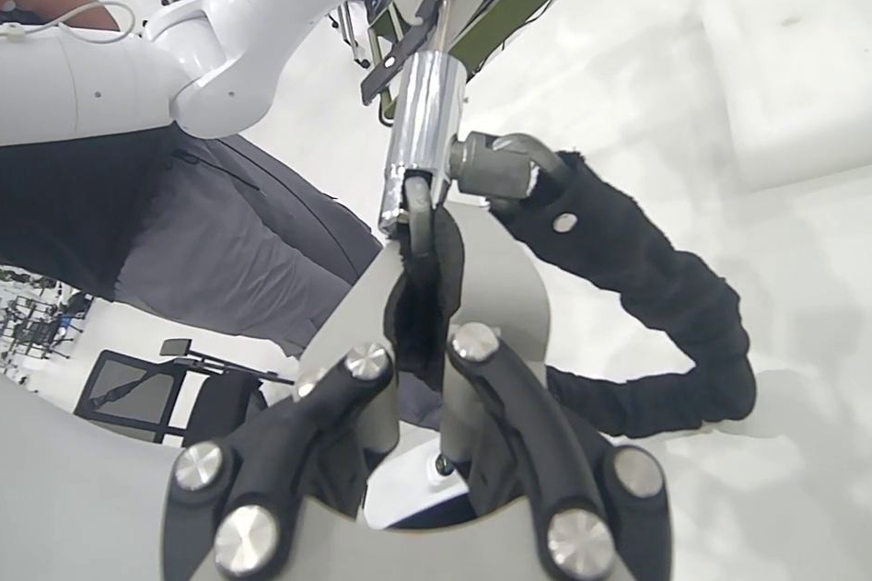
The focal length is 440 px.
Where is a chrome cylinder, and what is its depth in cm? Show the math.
Location: (432, 93)
Endpoints: (391, 139), (450, 149)
Span in the image = sqrt((450 - 391)^2 + (149 - 139)^2) = 60 px
Physical span ≈ 1.7 cm
Distance = focal length * physical span / span in the image = 440 * 1.7 / 60 = 12.5 cm
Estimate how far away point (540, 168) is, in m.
0.122
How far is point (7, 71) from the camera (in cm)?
29.7
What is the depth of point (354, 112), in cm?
273.6
